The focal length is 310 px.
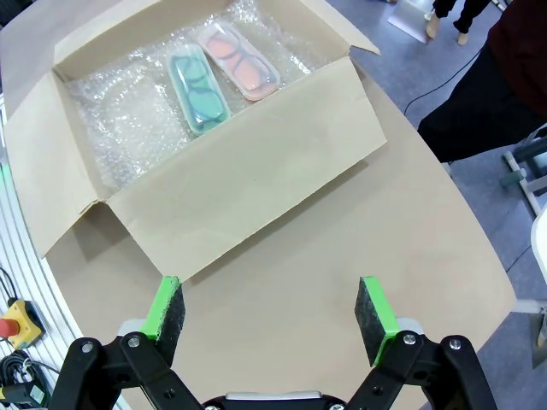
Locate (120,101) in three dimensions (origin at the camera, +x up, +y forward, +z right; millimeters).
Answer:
(179, 436, -249)

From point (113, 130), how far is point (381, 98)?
433mm

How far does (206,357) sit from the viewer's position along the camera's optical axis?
36.9 centimetres

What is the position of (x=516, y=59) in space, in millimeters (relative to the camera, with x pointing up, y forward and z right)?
(320, 442, 512)

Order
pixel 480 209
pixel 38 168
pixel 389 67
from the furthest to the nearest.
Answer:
pixel 389 67 → pixel 480 209 → pixel 38 168

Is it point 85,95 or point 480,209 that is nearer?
point 85,95

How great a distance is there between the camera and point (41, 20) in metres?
0.49

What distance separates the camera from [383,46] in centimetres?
149.2

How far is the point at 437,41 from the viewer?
1.54 metres

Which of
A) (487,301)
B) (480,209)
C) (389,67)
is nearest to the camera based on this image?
(487,301)

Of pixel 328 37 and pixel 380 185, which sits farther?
pixel 380 185

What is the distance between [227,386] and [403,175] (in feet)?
1.29

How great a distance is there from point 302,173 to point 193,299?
0.22 m

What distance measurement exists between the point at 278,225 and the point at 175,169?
0.514 feet

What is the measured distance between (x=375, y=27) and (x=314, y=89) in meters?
1.58

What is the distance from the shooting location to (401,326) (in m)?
0.10

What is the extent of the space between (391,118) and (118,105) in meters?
0.44

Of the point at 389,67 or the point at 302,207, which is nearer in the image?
the point at 302,207

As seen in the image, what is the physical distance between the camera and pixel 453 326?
390 mm

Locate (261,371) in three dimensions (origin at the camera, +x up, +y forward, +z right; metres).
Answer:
(-0.213, 0.369, -0.016)

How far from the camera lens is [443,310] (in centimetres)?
39.5

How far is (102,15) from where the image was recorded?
38.3 centimetres

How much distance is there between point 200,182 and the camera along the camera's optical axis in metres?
0.34
